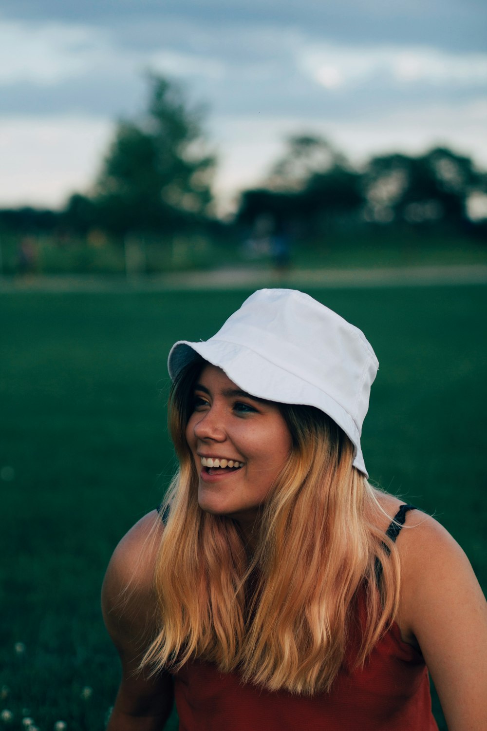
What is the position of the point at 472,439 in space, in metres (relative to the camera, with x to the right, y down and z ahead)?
(2.17, 0.70, 7.31)

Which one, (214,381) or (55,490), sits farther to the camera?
(55,490)

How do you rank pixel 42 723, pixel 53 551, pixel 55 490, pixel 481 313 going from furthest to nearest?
pixel 481 313, pixel 55 490, pixel 53 551, pixel 42 723

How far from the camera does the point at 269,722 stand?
204cm

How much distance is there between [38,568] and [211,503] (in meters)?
2.89

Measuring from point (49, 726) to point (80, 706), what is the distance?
0.17 meters

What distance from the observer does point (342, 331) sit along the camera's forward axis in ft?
6.67

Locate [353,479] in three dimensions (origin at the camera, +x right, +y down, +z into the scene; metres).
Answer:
(0.29, 0.30, 2.05)

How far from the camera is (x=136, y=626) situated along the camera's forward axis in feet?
7.66

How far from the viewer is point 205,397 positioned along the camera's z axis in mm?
2232

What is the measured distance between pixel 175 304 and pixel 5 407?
1534 centimetres

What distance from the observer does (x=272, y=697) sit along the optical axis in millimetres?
2043

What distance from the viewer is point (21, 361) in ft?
45.2

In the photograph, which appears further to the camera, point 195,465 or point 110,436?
point 110,436

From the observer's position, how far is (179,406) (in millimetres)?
2332

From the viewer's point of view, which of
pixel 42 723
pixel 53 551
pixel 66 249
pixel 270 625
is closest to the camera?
pixel 270 625

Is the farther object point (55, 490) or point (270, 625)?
point (55, 490)

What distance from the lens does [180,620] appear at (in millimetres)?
2127

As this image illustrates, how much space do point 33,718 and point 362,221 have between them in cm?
7570

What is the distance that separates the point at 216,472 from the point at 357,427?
402 millimetres

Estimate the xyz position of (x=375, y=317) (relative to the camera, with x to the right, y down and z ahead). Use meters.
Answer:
(3.37, -1.23, 19.62)

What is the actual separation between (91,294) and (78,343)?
45.2 ft

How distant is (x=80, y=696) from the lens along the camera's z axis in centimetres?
327
